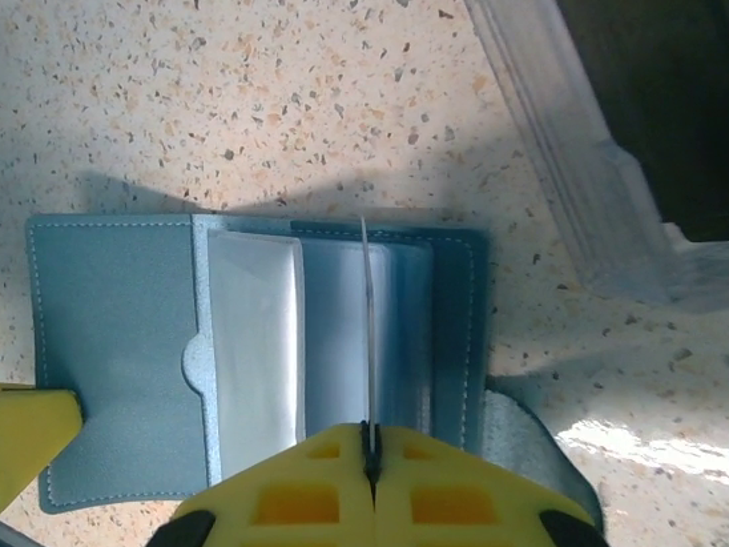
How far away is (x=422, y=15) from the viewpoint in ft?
0.422

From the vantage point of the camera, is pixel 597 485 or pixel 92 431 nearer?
pixel 597 485

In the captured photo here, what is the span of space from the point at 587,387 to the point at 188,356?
0.127 m

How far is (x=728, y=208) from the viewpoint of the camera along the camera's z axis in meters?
0.105

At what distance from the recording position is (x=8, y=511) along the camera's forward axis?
0.271 metres

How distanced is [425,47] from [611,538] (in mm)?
131

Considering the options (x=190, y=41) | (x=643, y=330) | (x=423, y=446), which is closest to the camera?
(x=423, y=446)

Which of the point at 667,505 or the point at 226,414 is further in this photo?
the point at 226,414

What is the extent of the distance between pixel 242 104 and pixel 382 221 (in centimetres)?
5.9

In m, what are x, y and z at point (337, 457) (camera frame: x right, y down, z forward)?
(-0.004, 0.028, 0.080)

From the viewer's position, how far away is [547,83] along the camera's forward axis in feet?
0.386

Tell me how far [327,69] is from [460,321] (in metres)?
0.078

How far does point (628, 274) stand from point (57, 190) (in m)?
0.208

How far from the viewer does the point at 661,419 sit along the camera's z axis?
0.389 feet

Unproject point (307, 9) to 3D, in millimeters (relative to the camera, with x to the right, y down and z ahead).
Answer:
(-16, -74, 143)

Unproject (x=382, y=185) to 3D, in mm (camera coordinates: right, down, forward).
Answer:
(5, -24, 142)

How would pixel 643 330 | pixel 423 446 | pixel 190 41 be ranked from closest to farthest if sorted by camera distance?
pixel 423 446 → pixel 643 330 → pixel 190 41

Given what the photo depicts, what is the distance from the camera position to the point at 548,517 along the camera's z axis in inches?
2.44

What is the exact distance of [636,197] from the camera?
11.3cm

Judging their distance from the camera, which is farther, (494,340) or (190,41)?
(190,41)

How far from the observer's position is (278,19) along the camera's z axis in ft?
0.486

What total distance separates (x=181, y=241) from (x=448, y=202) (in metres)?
0.093

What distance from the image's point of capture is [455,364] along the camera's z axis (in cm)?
13.3
